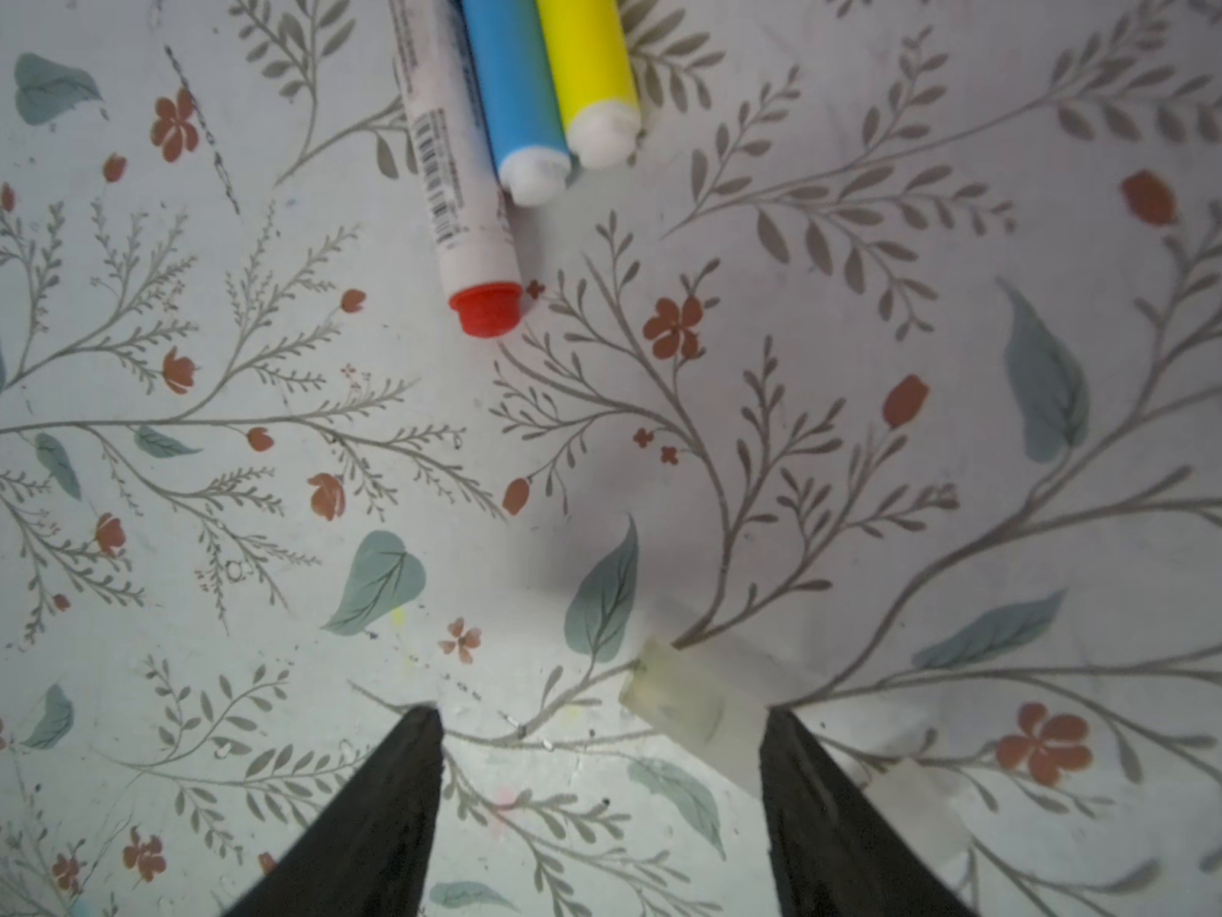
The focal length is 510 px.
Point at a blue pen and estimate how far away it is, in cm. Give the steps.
Position in the image: (512, 65)
Opposite edges: (483, 106), (554, 91)
Span in pixels = √((554 - 483)² + (106 - 91)²) = 73 px
Physical span ≈ 1.4 cm
Distance from the camera = focal length · physical span / span in pixels = 510 · 1.4 / 73 = 9.8 cm
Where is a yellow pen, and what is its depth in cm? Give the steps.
Position in the image: (593, 81)
Opposite edges: (555, 87), (632, 71)
Span in pixels = √((632 - 555)² + (87 - 71)²) = 79 px
Physical span ≈ 1.5 cm
Distance from the camera = focal length · physical span / span in pixels = 510 · 1.5 / 79 = 9.7 cm
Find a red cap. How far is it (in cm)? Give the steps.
Position in the image: (486, 307)
Opposite edges: (459, 317), (518, 305)
Span in pixels = √((518 - 459)² + (317 - 305)²) = 60 px
Physical span ≈ 1.2 cm
Distance from the camera = focal length · physical span / span in pixels = 510 · 1.2 / 60 = 10.2 cm
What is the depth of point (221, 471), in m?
0.14
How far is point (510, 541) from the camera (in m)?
0.12
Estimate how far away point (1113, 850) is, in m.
0.10
